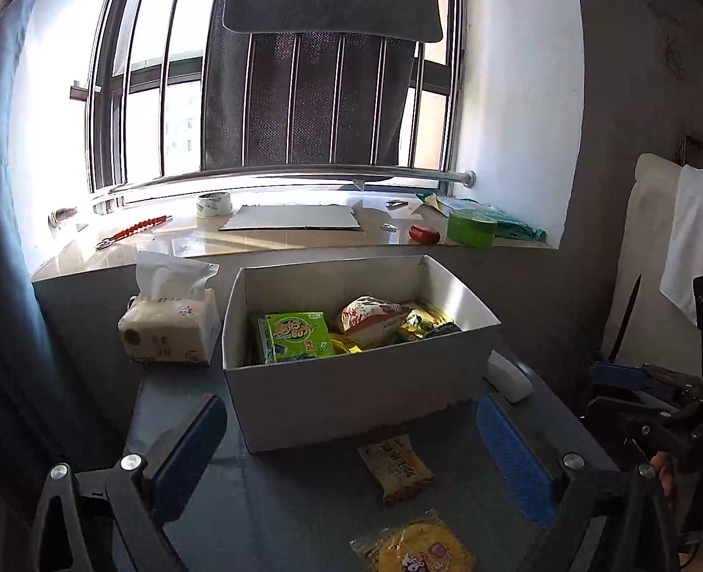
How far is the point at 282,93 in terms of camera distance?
0.725 metres

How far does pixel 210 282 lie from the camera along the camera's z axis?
45.4cm

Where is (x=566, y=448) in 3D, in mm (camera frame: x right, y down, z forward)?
(272, 198, 273)

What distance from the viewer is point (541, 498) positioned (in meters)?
0.055

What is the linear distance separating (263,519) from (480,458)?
235 mm

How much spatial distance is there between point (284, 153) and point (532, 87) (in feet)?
2.460

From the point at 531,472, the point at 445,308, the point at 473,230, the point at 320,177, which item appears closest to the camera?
the point at 531,472

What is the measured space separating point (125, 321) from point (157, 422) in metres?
0.150

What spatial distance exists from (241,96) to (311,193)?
1.218ft

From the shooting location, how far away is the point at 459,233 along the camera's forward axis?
568 millimetres

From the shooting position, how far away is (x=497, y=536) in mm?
188

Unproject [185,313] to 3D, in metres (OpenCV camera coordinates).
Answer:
(-0.218, 0.034, 0.359)

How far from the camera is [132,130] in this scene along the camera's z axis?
25.20 inches

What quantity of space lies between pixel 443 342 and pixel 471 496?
0.539ft

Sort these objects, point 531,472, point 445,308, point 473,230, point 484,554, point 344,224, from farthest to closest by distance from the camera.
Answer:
1. point 344,224
2. point 473,230
3. point 445,308
4. point 484,554
5. point 531,472

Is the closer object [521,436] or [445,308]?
[521,436]

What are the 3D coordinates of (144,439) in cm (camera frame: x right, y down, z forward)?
(-23.8, 17.0, 25.7)

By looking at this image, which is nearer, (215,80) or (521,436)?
(521,436)

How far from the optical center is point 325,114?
78.5 cm

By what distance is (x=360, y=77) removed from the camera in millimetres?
749

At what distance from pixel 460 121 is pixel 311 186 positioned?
1.985ft

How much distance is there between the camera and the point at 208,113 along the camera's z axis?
27.32 inches

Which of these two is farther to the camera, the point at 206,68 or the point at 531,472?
the point at 206,68
